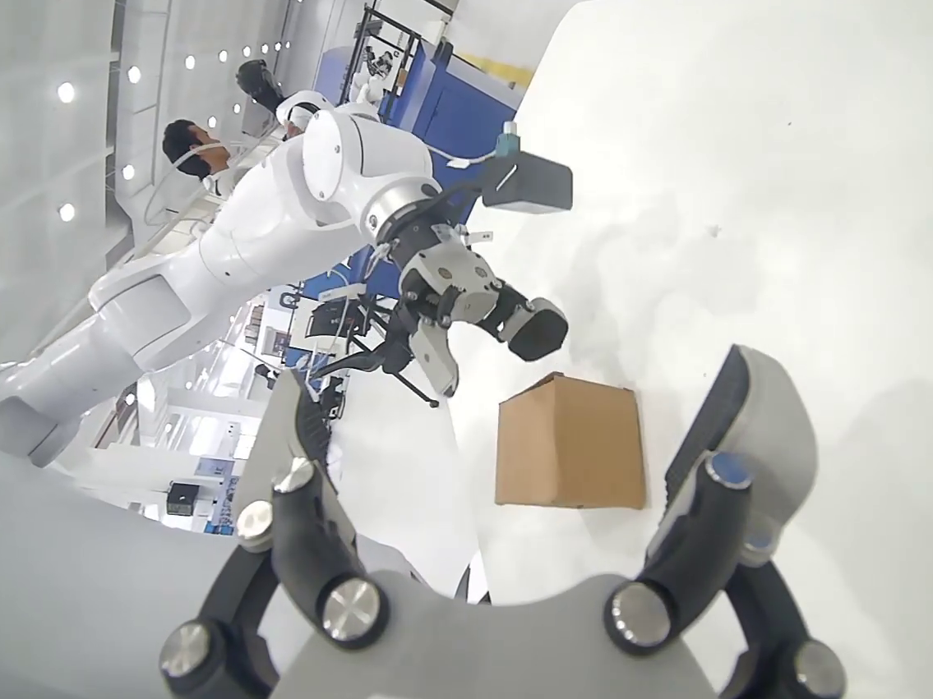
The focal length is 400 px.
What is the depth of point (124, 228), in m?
4.749
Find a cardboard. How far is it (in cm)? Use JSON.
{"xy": [567, 437], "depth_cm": 26.9}
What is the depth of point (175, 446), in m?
4.972
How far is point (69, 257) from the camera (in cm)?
402.6
